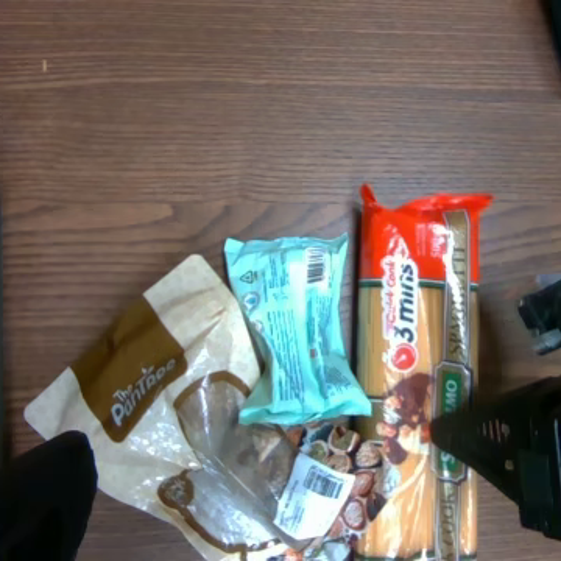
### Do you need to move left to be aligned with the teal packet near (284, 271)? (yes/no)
yes

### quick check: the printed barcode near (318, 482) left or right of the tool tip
left

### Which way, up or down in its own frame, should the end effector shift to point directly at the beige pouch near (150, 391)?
down

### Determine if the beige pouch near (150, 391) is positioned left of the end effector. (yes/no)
yes

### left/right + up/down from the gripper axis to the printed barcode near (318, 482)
left 2.2 cm, down 17.5 cm

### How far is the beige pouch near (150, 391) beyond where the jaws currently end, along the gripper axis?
17.7 cm

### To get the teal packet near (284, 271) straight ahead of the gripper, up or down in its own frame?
down

